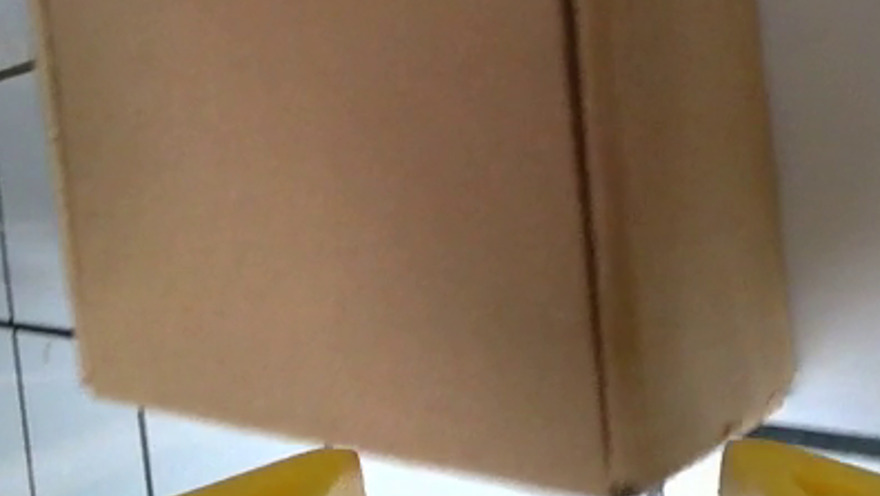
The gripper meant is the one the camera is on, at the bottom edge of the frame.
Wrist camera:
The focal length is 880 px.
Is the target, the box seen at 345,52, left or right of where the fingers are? Going by the photo, left.
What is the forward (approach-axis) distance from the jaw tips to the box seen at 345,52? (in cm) Around 6.1 cm to go.
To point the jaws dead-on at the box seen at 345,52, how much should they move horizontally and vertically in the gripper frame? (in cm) It's 2.9 cm left and 2.8 cm up in the gripper's frame.
